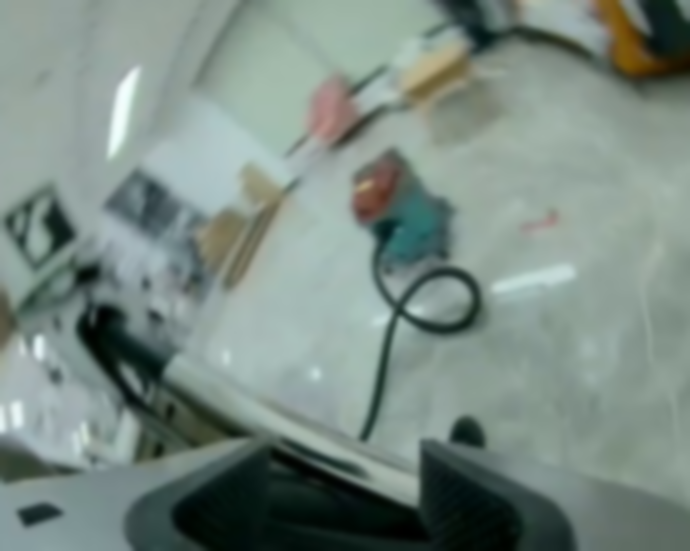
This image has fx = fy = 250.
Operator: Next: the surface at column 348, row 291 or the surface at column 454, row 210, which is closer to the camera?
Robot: The surface at column 454, row 210
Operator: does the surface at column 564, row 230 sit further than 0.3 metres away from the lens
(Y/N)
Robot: Y
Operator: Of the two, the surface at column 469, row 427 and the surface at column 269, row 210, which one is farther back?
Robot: The surface at column 269, row 210
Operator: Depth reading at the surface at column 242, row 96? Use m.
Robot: 3.72 metres
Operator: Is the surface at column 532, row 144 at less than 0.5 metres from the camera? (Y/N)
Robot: N
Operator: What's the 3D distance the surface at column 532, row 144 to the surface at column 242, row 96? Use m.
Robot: 4.31 metres
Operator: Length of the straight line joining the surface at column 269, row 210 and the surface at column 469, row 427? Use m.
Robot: 5.33 metres
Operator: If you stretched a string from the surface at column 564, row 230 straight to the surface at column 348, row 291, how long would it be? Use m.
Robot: 1.12 metres
